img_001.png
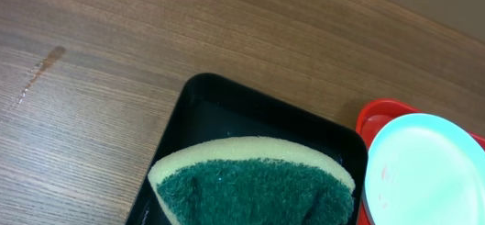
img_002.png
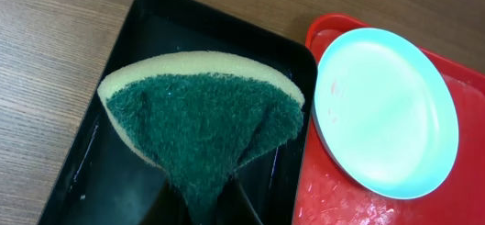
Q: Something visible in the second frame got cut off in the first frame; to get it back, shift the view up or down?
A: down
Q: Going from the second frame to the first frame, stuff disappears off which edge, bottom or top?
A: bottom
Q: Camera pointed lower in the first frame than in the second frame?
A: no
